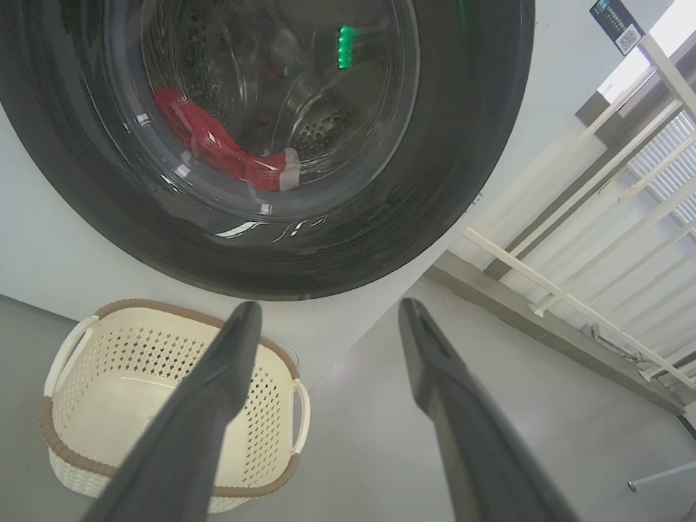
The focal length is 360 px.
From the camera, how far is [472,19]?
0.306m

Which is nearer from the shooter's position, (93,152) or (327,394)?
(93,152)

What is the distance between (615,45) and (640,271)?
6.019ft

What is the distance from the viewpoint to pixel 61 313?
0.494m

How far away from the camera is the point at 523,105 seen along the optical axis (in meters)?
0.384

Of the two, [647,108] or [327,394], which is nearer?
[327,394]

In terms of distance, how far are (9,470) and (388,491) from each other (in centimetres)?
57.9

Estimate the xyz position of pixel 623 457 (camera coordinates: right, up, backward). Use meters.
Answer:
(1.050, -0.749, -1.315)

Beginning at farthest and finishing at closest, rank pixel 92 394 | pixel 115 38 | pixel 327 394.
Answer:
pixel 327 394 → pixel 92 394 → pixel 115 38

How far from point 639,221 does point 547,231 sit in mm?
382

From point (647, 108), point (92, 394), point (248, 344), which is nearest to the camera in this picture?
point (248, 344)

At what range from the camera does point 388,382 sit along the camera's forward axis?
34.50 inches

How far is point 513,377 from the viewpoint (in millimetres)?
1291

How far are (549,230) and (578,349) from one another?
0.629 meters

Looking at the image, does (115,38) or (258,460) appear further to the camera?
(258,460)

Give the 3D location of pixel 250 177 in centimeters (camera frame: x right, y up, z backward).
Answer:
(-13.1, 11.2, -47.7)

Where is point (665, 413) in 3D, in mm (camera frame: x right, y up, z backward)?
(1874, -898, -2050)

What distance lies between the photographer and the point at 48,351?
1.556 feet

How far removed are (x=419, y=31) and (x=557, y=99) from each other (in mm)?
171

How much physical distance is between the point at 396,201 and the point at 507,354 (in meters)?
1.242

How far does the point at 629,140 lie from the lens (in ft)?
4.688

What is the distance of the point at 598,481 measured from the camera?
1099 millimetres

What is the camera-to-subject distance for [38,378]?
443 mm
